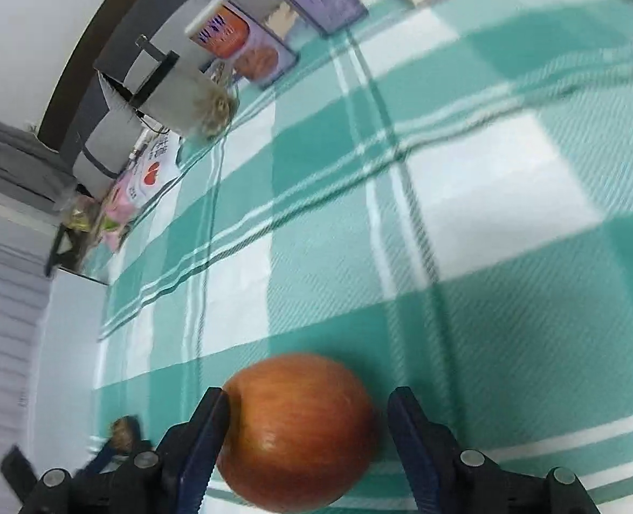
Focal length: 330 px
<question>Please tell me the depth of the point at (353, 133) as seen from the camera. (in meters) Round it. Number only.</question>
<answer>0.21</answer>
<question>Please tell me the depth of the point at (179, 377) as seen from the camera. (in meters) Round it. Number only.</question>
<answer>0.23</answer>
<question>Please tell me the depth of the point at (184, 190) as seen from the camera. (in meters) Round it. Number only.</question>
<answer>0.38</answer>
<question>Please tell me the depth of the point at (62, 241) as seen from the camera. (in meters) Round it. Number only.</question>
<answer>1.37</answer>
<question>Please tell me the depth of the point at (372, 498) as seen from the camera. (in meters) Round it. Number only.</question>
<answer>0.11</answer>
